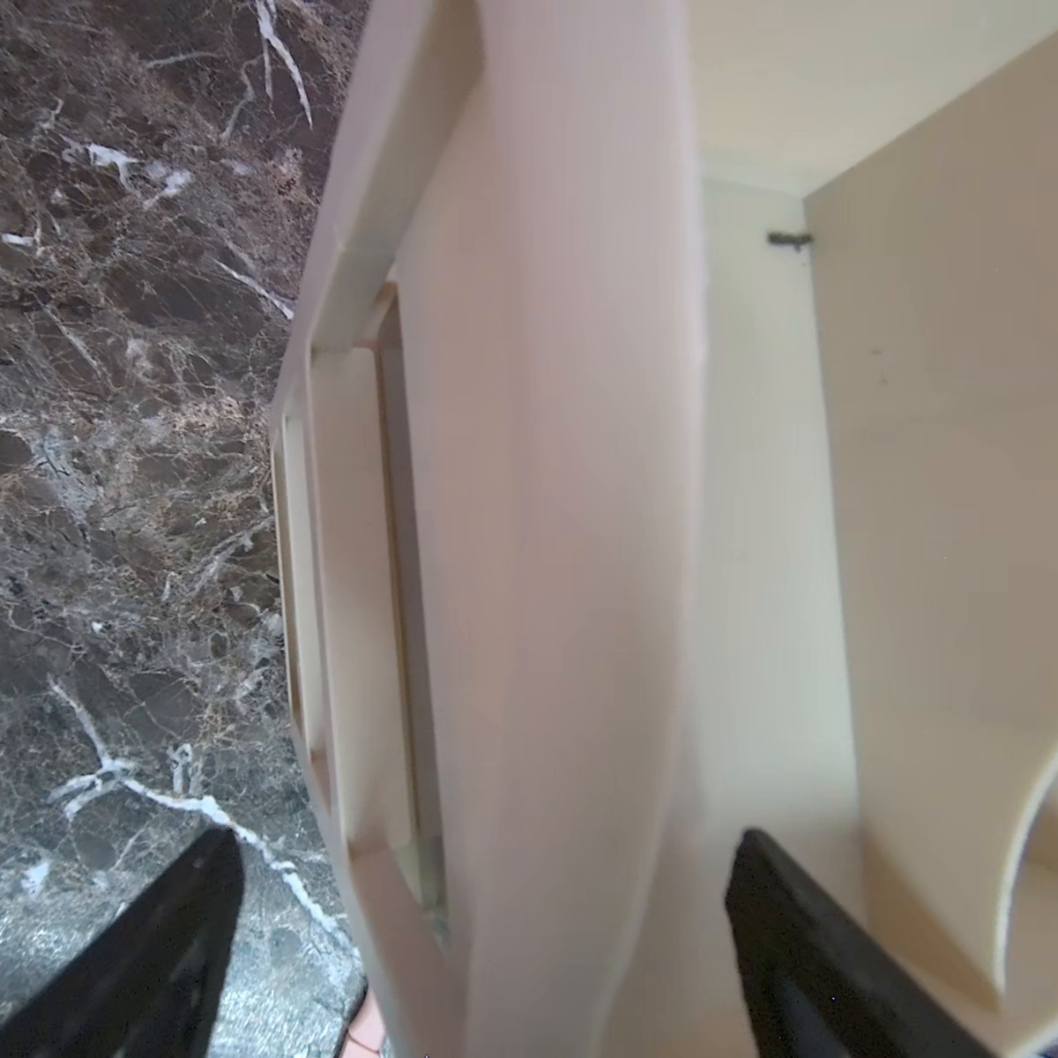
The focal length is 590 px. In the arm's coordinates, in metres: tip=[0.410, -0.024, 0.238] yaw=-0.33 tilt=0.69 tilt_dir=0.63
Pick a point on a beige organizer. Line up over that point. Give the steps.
Beige organizer: pixel (832, 541)
Going straight down, the gripper lands at: (289, 668)
Error right in the picture ≈ 0.072 m
Error up in the picture ≈ 0.050 m
Picture right, in the arm's axes = (cos(yaw), sin(yaw)) = (cos(-0.33), sin(-0.33)) = (0.946, -0.324)
Picture up, in the arm's axes = (-sin(yaw), cos(yaw)) = (0.324, 0.946)
Move = error right · picture right + error up · picture up = 0.072 · (0.946, -0.324) + 0.050 · (0.324, 0.946) = (0.084, 0.024) m
New position = tip + move = (0.410, -0.024) + (0.084, 0.024) = (0.494, 0.000) m
Distance to move = √(0.084² + 0.024²) = 0.087 m
Lined up to begin with (within 0.02 m)? 0.087 ≥ 0.02, so no
